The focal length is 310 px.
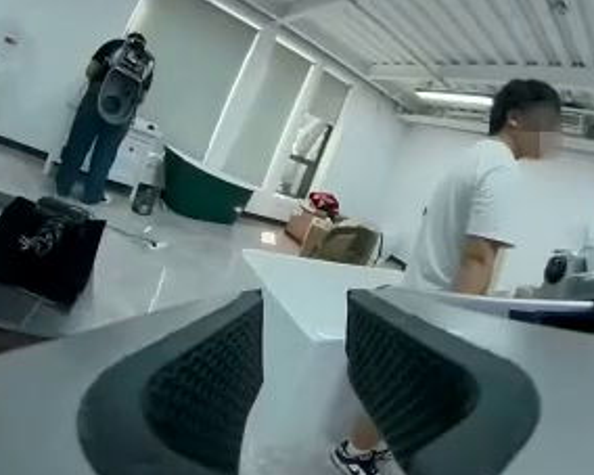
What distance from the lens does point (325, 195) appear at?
458.4cm

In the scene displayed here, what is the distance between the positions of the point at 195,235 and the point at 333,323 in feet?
7.501

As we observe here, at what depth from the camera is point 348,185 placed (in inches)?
216.06

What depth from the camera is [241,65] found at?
3.857 m

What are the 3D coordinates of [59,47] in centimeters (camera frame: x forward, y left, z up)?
(253.9, 266.4, 188.7)

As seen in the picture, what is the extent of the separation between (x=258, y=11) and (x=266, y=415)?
4410mm

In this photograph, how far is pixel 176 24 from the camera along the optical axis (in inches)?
124.17

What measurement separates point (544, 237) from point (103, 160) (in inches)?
200.21

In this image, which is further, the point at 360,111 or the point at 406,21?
the point at 360,111

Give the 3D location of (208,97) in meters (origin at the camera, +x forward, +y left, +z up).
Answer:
(3.830, 1.219, 1.824)

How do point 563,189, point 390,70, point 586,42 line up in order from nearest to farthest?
1. point 586,42
2. point 563,189
3. point 390,70

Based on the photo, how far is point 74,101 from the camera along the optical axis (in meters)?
2.590

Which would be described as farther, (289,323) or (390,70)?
(390,70)

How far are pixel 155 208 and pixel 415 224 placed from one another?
4.089 metres

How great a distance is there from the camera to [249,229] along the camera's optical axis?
430.5cm

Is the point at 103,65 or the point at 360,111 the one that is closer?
the point at 103,65

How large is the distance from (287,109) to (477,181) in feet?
13.749

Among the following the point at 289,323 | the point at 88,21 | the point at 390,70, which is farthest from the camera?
the point at 390,70

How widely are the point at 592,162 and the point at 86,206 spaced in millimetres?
5657

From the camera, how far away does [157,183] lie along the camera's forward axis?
11.884 ft

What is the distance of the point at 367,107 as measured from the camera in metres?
5.060

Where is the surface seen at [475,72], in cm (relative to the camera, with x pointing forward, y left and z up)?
(304.4, -215.4, 184.1)

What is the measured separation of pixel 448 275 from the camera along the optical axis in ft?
2.986
